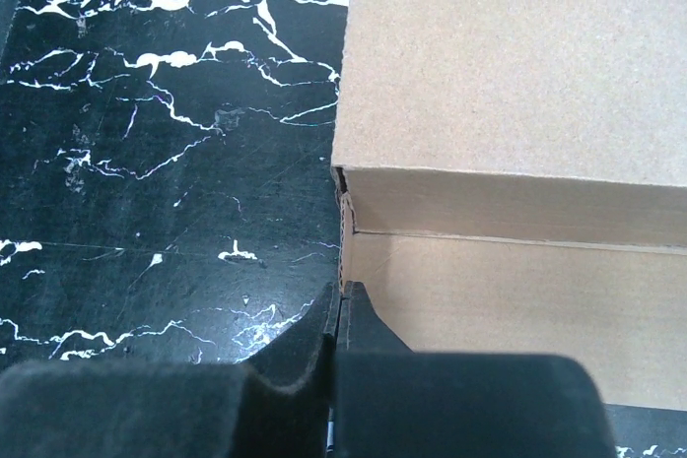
- gripper has to go left to reach the box at 557,147?
- No
- How far ahead of your fingertips is the box at 557,147, counting only the way the gripper faces? Report lengths in m. Tell me briefly.
- 0.011 m.
